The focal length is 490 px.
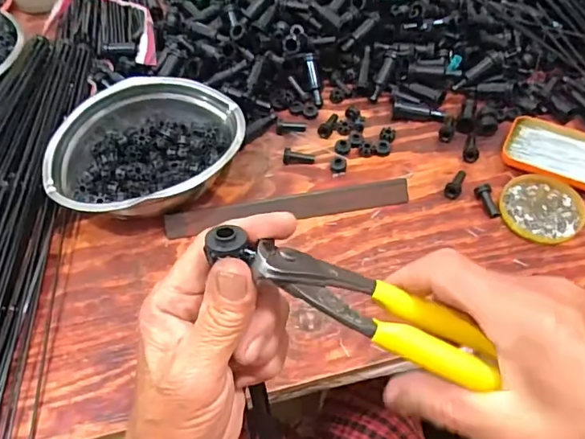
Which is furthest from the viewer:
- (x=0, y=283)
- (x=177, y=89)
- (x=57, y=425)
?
(x=177, y=89)

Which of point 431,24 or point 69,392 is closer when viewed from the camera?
point 69,392

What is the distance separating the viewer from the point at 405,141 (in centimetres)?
61.5

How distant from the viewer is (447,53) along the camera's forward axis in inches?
26.17

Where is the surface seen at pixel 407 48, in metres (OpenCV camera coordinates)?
(0.151, -0.226, 0.655)

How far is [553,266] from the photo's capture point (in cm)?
50.0

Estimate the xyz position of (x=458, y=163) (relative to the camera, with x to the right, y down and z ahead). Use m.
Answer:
(0.195, -0.066, 0.583)

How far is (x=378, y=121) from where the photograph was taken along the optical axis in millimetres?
640

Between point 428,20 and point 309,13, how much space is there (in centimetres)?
15.7

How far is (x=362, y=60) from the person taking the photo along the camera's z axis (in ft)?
2.176

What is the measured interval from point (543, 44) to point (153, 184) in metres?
0.534

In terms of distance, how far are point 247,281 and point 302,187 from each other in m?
0.365

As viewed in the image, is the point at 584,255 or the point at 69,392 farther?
the point at 584,255

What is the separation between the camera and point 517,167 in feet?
1.867

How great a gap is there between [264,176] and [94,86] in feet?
0.851

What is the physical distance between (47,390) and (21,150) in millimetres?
273

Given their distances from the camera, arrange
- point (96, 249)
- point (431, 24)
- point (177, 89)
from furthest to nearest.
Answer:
point (431, 24), point (177, 89), point (96, 249)

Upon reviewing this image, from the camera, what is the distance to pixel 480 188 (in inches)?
21.49

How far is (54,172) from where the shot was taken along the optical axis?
52.8 cm

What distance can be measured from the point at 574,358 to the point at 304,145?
45.8 centimetres

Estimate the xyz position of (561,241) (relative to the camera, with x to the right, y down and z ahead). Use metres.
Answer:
(0.277, 0.023, 0.513)

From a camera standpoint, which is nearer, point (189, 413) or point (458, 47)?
point (189, 413)

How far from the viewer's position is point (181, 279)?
0.782 ft
